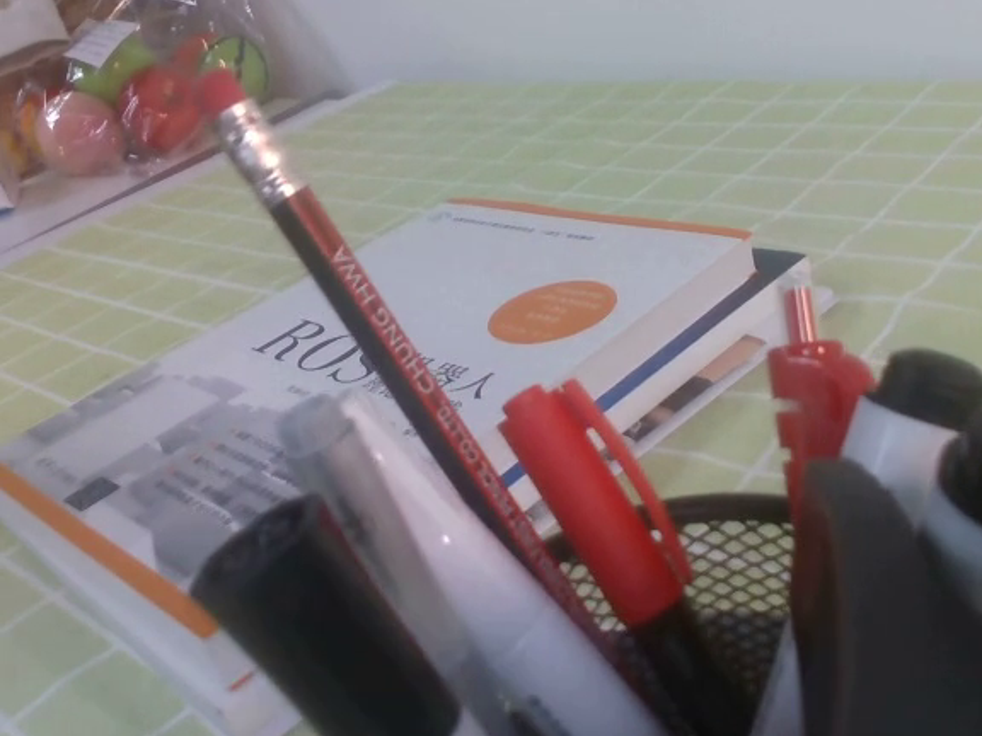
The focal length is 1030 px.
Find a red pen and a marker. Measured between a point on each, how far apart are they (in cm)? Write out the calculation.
Red pen: pixel (641, 575), depth ≈ 16.1 cm
Marker: pixel (335, 677), depth ≈ 10.7 cm
Difference in the image plane ≈ 3.8 cm
Depth difference = 16.1 - 10.7 = 5.4 cm
Straight-line distance = sqrt(difference in the image plane^2 + depth difference^2) = sqrt(3.8^2 + 5.4^2) = 6.6 cm
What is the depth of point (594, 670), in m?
0.149
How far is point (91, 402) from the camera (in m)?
0.419
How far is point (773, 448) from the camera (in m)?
0.350
